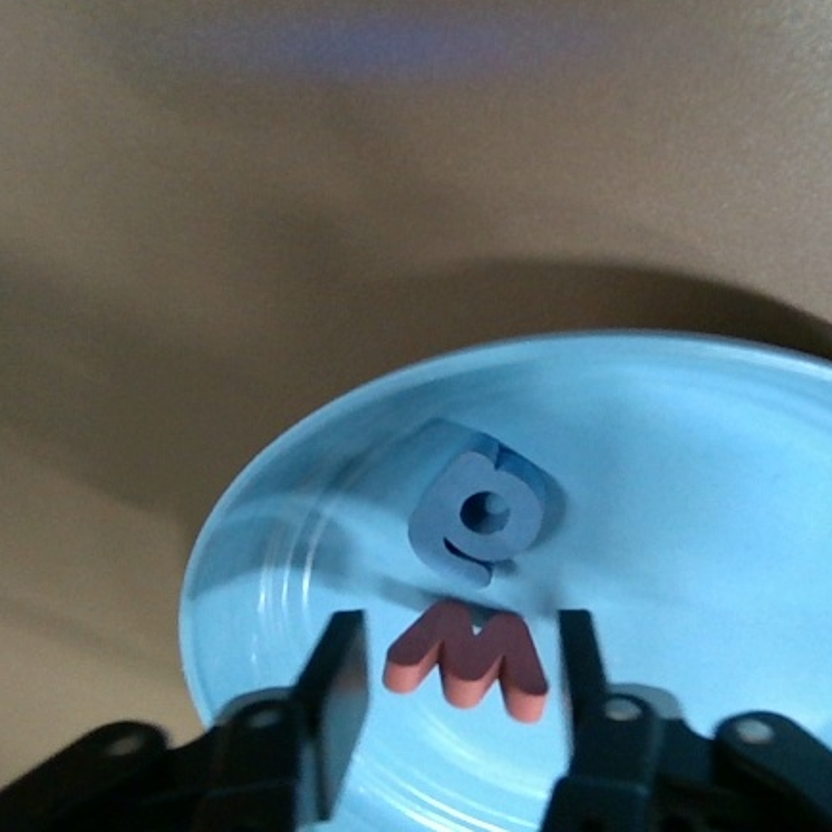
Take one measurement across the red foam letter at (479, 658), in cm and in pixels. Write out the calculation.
Physical size: about 3.4 cm
Opposite edges: (396, 640), (546, 674)
Apparent size = sqrt((546 - 396)^2 + (674 - 640)^2) = 154 px
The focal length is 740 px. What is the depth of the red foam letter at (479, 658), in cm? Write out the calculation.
Depth = focal length * physical size / apparent size = 740 * 3.4 / 154 = 16.3 cm
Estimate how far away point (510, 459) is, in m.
0.150
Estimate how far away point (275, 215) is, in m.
0.137
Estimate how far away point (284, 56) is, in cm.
12.3
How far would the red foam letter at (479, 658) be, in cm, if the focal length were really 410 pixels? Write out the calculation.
Depth = focal length * physical size / apparent size = 410 * 3.4 / 154 = 9.1 cm
